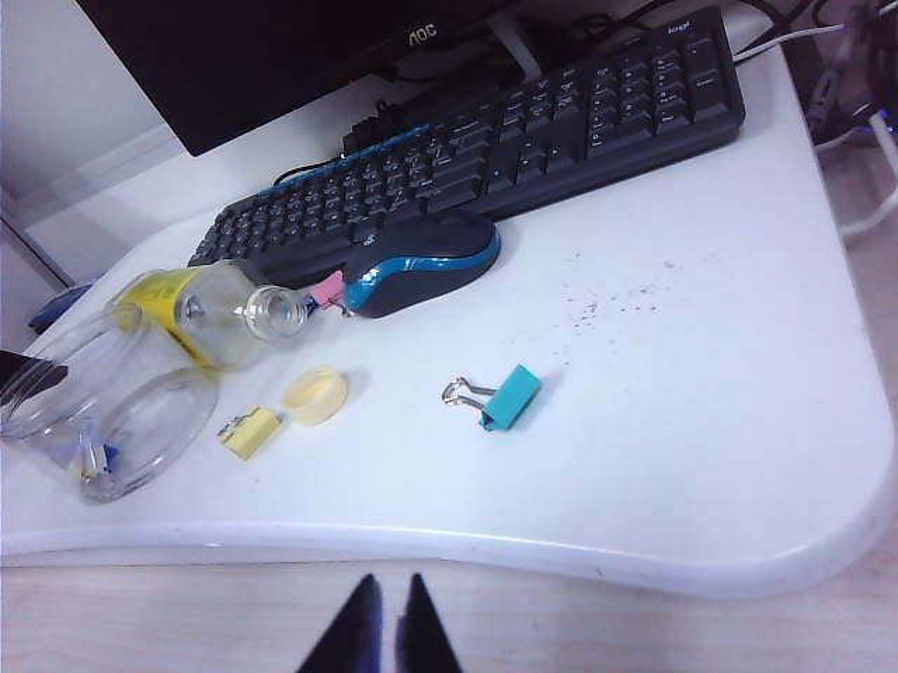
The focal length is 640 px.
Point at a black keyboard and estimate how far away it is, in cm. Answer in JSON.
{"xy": [653, 101], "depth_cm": 36.0}
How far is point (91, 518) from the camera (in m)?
0.351
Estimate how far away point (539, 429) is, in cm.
24.2
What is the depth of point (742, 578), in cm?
17.1
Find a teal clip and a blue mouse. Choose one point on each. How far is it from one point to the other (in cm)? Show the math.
Teal clip: at (519, 389), depth ≈ 24.9 cm
Blue mouse: at (423, 258), depth ≈ 34.2 cm
Difference in the image plane ≈ 7.5 cm
Depth difference = 34.2 - 24.9 = 9.3 cm
Total distance = √(difference in the image plane² + depth difference²) = √(7.5² + 9.3²) = 11.9 cm
